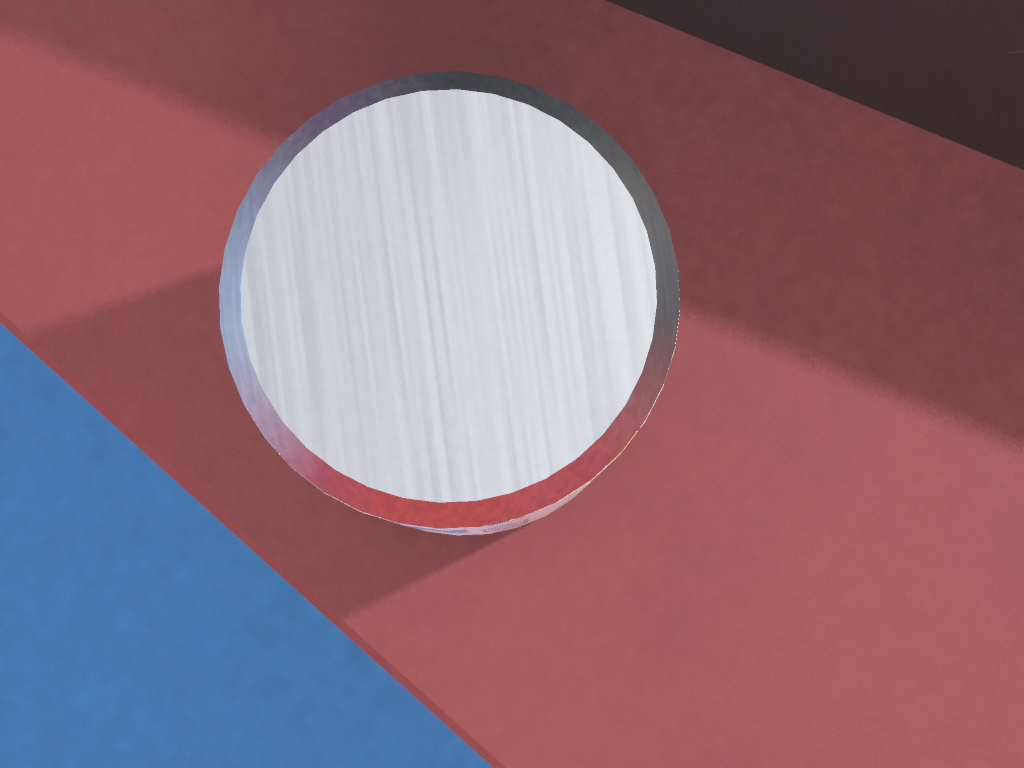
Guess how far the can seen at (449, 301) is from the lens. Report lengths in millimeters. Reply in plain English.
The can seen at (449, 301) sits about 303 mm away.

Looking at this photo, what's the depth of the spot at (564, 151)? Report lengths in millimeters. Reply in plain English.
Its depth is about 305 mm.

From where the camera stands, is the spot at (525, 395) or the spot at (889, 264) closer? Reply in plain English.
Pretty sure it's the spot at (525, 395).

depth of the spot at (415, 531)
Report lengths in millimeters. Reply in plain English.
The camera is 409 mm from the spot at (415, 531).

